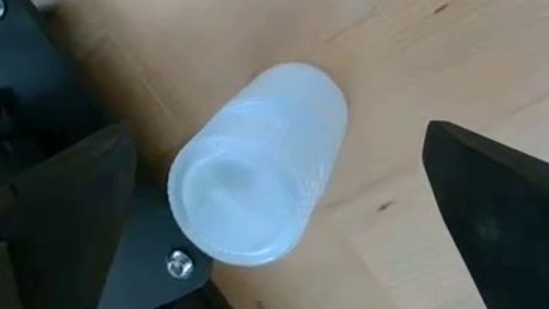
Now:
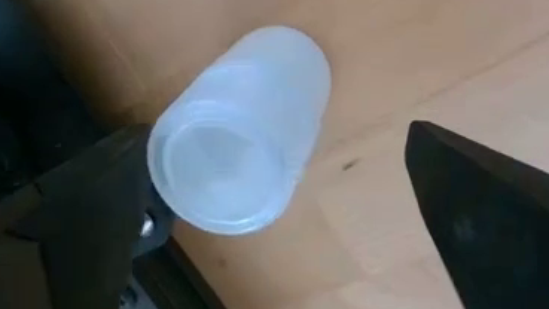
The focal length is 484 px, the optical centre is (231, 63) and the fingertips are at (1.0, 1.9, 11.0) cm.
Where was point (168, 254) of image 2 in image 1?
[208, 299]
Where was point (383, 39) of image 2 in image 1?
[411, 82]
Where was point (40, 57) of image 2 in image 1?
[84, 103]
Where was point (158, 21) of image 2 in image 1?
[193, 68]
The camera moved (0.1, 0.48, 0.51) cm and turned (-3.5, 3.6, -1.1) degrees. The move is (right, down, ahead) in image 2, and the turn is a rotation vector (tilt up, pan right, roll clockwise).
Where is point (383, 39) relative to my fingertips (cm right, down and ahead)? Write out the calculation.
Same point in image 1: (411, 82)
Lens distortion: small
Without the rotation = (411, 82) rotated by (3.5, -3.6, 1.1) degrees = (377, 55)
Shift in y = 55 − 39 = 16 px
Pixels from centre = 55 − 63 = -8 px
Depth = (focal length × move down − pixels from centre × move ahead) ÷ shift = (484 × 0.48 − (-8) × 0.51) ÷ 16 = (232.32 − (-4.08)) ÷ 16 = 236.4 ÷ 16 = 14.8 cm
Right of the camera = (x − centre x) × depth ÷ focal length = (383 − 231) × 14.8 ÷ 484 = 4.6 cm
Down from the camera = (y − centre y) × depth ÷ focal length = (39 − 63) × 14.8 ÷ 484 = -0.7 cm
From the fingertips = (right, down, depth) − fingertips = (4.6, -0.7, 14.8) − (1.0, 1.9, 11.0) = (3.6, -2.6, 3.8) cm
Would the fingertips close on that exact spot? no
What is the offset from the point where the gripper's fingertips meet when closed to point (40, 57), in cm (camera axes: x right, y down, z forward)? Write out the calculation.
Same point in image 1: (84, 103)
Lens distortion: small
Without the rotation = (84, 103) rotated by (3.5, -3.6, 1.1) degrees = (50, 71)
Shift in y = 71 − 57 = 14 px
Pixels from centre = 71 − 63 = 8 px
Depth = (focal length × move down − pixels from centre × move ahead) ÷ shift = (484 × 0.48 − 8 × 0.51) ÷ 14 = (232.32 − 4.08) ÷ 14 = 228.24 ÷ 14 = 16.3 cm
Right of the camera = (x − centre x) × depth ÷ focal length = (40 − 231) × 16.3 ÷ 484 = -6.4 cm
Down from the camera = (y − centre y) × depth ÷ focal length = (57 − 63) × 16.3 ÷ 484 = -0.2 cm
From the fingertips = (right, down, depth) − fingertips = (-6.4, -0.2, 16.3) − (1.0, 1.9, 11.0) = (-7.4, -2.1, 5.3) cm
Would the fingertips close on that exact spot? no
